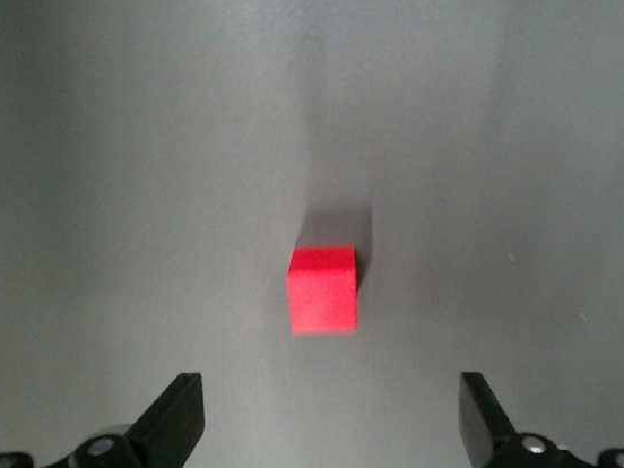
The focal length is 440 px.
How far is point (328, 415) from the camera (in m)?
0.29
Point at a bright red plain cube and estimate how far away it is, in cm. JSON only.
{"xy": [321, 271], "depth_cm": 22.2}
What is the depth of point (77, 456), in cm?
10.2
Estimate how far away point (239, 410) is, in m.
0.29
